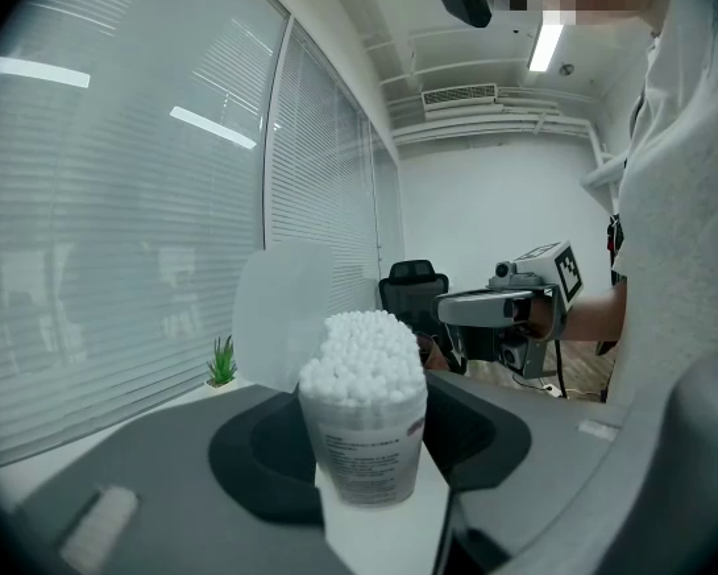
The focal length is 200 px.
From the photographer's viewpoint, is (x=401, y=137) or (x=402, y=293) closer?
(x=402, y=293)

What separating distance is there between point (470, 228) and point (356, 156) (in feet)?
6.112

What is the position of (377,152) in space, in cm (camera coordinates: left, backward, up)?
(-16.0, -163.3, 127.5)

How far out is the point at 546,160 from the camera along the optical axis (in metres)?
1.742

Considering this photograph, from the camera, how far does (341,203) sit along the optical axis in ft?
3.394

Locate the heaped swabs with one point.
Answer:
(362, 350)

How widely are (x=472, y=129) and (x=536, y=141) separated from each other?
1098mm

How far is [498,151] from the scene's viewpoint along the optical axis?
2.011m

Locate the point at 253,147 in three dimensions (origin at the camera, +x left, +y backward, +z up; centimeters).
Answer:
(33.9, -50.5, 43.4)

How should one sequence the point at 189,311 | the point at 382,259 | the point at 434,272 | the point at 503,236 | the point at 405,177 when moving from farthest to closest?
the point at 405,177, the point at 503,236, the point at 382,259, the point at 434,272, the point at 189,311

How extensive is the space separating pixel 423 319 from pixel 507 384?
91.4cm

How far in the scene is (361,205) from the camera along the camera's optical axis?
126.8 centimetres

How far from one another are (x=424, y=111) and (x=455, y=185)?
3.392ft

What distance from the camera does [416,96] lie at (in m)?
1.878

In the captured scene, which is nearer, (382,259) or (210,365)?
(210,365)

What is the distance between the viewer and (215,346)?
1.410ft

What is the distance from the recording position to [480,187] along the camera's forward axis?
86.14 inches

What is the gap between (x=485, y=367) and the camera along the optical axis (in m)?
1.555

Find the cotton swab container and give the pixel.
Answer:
[365,427]
